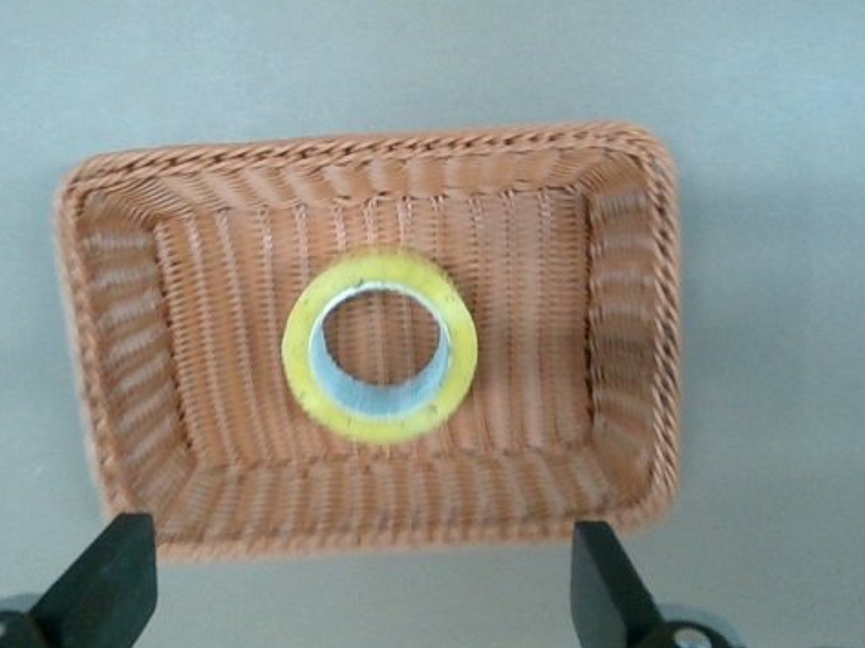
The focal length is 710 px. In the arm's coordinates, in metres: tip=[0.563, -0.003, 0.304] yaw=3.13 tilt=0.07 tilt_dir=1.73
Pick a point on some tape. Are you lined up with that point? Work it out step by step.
Tape: at (353, 407)
Going straight down, the gripper lands at: (389, 316)
Error right in the picture: about -0.022 m
Error up in the picture: about -0.048 m
Picture right, in the arm's axes = (cos(yaw), sin(yaw)) = (cos(3.13), sin(3.13)) = (-1.000, 0.012)
Picture up, in the arm's axes = (-sin(yaw), cos(yaw)) = (-0.012, -1.000)
Move = error right * picture right + error up * picture up = -0.022 * (-1.000, 0.012) + (-0.048) * (-0.012, -1.000) = (0.023, 0.048) m
Target = tip + move = (0.563, -0.003) + (0.023, 0.048) = (0.586, 0.045) m
Length of the move = sqrt(0.023^2 + 0.048^2) = 0.053 m
Lined up (within 0.02 m)? 0.053 >= 0.02, so no
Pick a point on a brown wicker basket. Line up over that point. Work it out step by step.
Brown wicker basket: at (191, 246)
Going straight down, the gripper lands at: (389, 316)
Error right in the picture: about -0.126 m
Error up in the picture: about 0.049 m
Picture right, in the arm's axes = (cos(yaw), sin(yaw)) = (cos(3.13), sin(3.13)) = (-1.000, 0.012)
Picture up, in the arm's axes = (-sin(yaw), cos(yaw)) = (-0.012, -1.000)
Move = error right * picture right + error up * picture up = -0.126 * (-1.000, 0.012) + 0.049 * (-0.012, -1.000) = (0.125, -0.051) m
Target = tip + move = (0.563, -0.003) + (0.125, -0.051) = (0.688, -0.054) m
Length of the move = sqrt(0.125^2 + (-0.051)^2) = 0.135 m
Already lined up (within 0.02 m)? 0.135 >= 0.02, so no
